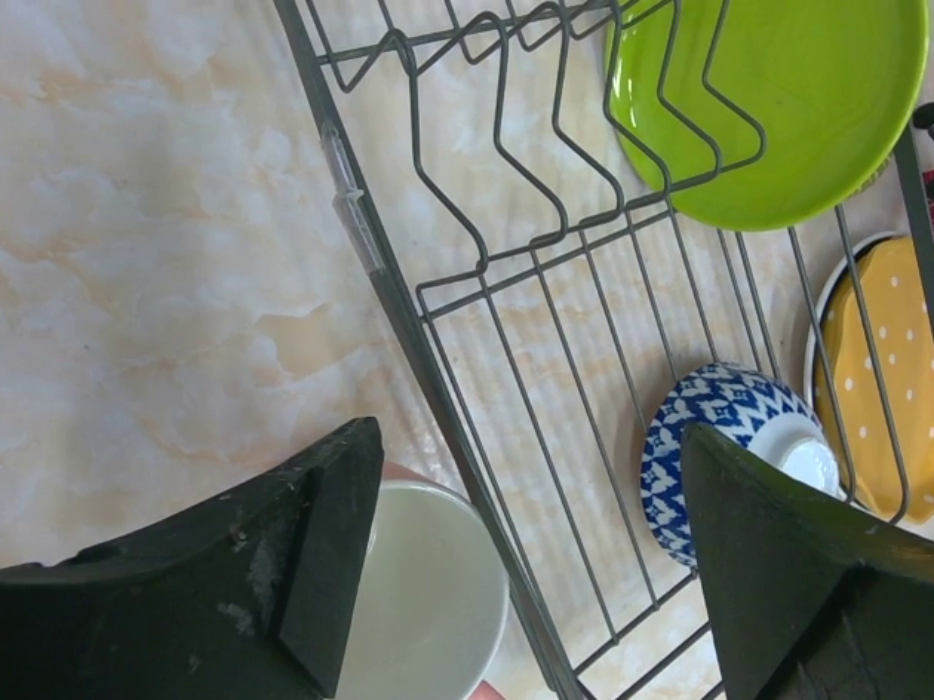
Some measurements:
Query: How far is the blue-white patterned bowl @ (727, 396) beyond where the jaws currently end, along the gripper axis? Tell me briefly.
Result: 4.4 inches ahead.
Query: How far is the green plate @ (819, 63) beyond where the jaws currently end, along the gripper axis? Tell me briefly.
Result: 7.4 inches ahead.
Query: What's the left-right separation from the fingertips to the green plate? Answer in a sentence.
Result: It comes to 4.9 inches to the right.
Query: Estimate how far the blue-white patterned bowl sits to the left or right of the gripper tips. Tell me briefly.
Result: Should be 4.0 inches to the right.
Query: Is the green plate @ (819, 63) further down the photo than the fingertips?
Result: No.
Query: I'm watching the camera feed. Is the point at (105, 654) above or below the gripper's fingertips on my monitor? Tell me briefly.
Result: In the photo, the point at (105, 654) is below the gripper's fingertips.
